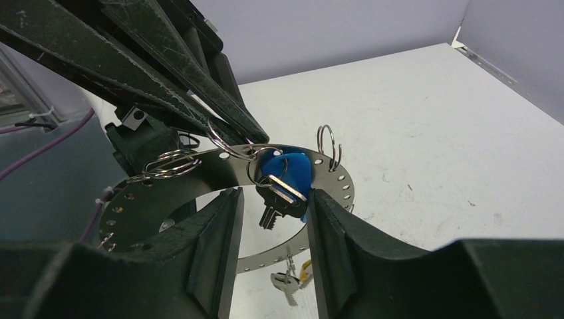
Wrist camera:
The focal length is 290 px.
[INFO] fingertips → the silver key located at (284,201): 16 mm
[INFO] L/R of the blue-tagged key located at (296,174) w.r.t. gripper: Right
